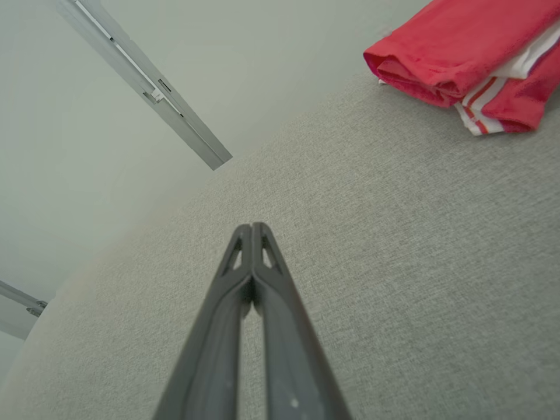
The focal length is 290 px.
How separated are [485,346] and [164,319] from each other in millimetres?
245

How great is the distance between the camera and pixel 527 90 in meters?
0.181

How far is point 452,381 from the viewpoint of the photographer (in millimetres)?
139

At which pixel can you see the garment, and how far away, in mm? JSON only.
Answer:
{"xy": [464, 53], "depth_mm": 197}

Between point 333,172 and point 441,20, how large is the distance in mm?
144

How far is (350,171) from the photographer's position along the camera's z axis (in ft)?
0.839

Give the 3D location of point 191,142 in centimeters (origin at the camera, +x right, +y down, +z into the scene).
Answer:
(-23.5, -18.1, 73.8)

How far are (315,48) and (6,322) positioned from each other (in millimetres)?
1275

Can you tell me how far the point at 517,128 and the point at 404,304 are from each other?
0.131 m

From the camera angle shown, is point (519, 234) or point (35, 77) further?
point (35, 77)

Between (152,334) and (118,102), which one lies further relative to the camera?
(118,102)

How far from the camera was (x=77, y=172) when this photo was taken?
0.744m

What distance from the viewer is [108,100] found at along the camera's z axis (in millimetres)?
641

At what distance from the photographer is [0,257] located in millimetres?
897

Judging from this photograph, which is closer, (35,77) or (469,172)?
(469,172)

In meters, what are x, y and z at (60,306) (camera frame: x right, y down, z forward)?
(-0.393, 0.175, 0.465)

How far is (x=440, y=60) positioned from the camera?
0.214 metres

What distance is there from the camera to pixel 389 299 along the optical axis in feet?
0.569
